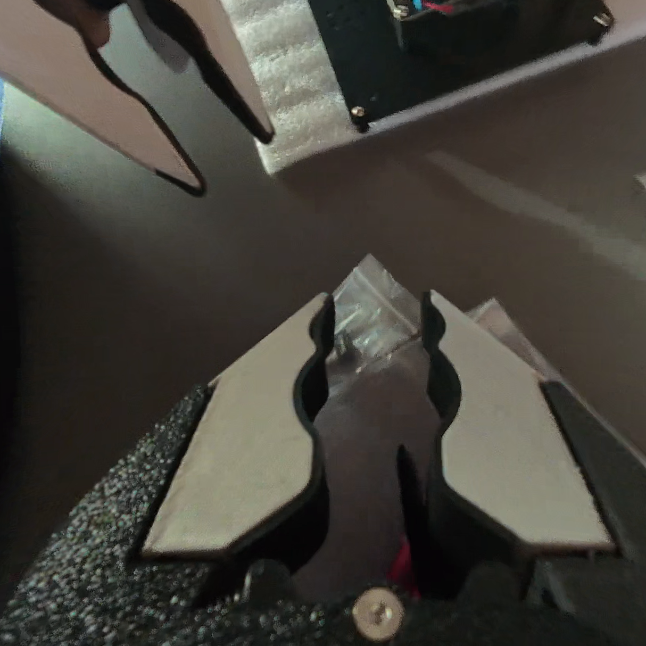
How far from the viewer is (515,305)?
175 mm

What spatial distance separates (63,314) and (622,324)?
0.26 metres

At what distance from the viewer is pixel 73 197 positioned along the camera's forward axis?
0.840 ft

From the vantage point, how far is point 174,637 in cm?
5.1

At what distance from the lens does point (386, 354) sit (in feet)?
0.60

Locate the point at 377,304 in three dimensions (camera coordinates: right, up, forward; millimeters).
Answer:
(27, 8, 191)

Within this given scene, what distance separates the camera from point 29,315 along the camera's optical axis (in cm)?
23.9

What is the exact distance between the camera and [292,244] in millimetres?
212

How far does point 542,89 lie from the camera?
0.20 m

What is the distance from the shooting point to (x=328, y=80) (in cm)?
22.9

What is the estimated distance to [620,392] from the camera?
153 millimetres

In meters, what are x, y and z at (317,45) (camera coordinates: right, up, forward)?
(0.001, 0.147, 0.237)

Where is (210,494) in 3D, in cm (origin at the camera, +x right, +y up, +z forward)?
(-1.7, -2.8, 7.3)

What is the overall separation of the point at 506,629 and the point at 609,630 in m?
0.01
